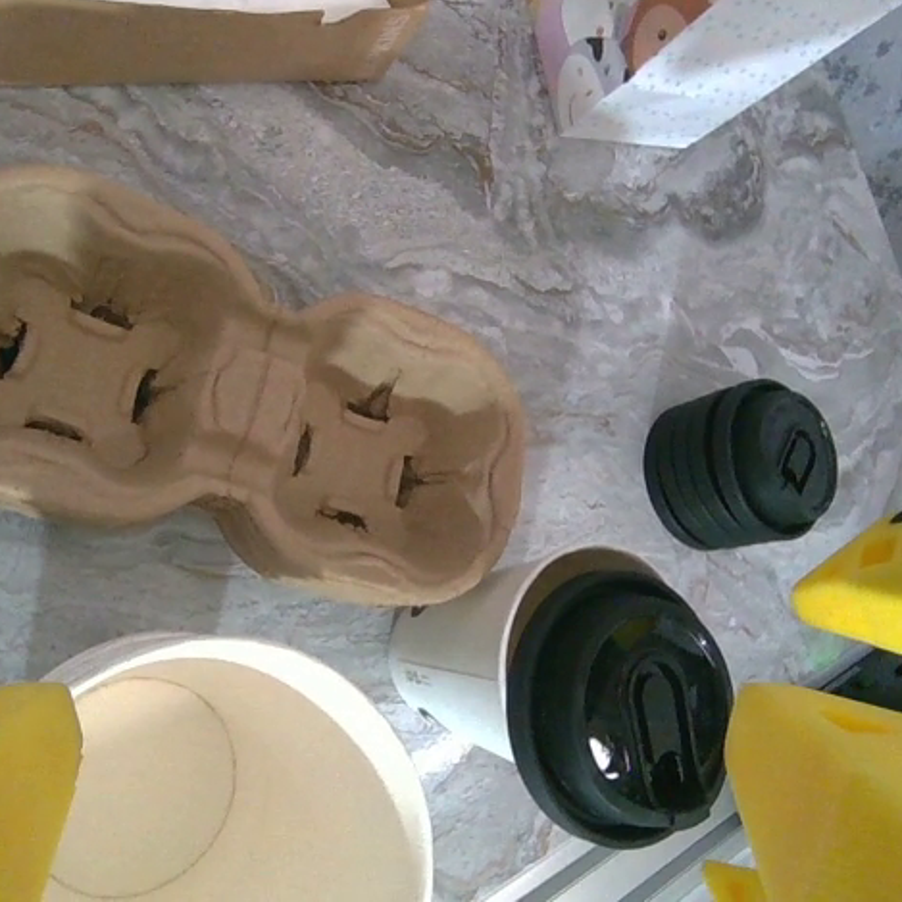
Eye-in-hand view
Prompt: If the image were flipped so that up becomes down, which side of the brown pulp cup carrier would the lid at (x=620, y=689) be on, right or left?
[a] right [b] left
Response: a

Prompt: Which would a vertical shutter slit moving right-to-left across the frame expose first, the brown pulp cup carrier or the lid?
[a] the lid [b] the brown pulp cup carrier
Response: a

